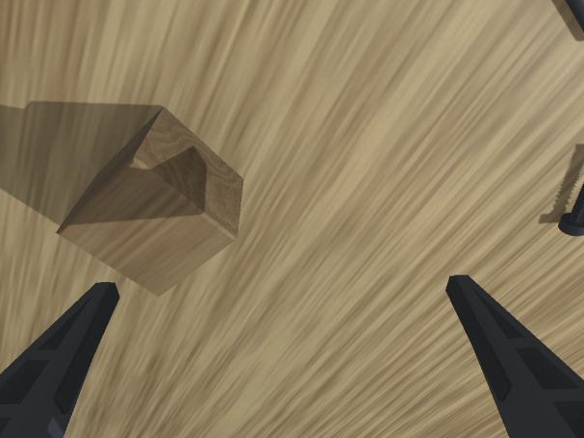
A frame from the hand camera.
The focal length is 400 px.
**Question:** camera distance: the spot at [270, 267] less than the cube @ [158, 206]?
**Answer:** no

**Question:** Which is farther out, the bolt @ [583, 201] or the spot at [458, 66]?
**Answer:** the bolt @ [583, 201]

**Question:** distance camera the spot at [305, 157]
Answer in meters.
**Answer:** 0.164 meters

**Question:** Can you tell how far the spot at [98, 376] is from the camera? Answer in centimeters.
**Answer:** 24.8 centimeters

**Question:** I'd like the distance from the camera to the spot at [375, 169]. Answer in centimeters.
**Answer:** 16.9 centimeters

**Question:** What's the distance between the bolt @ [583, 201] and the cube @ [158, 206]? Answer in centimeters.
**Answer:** 17.7 centimeters

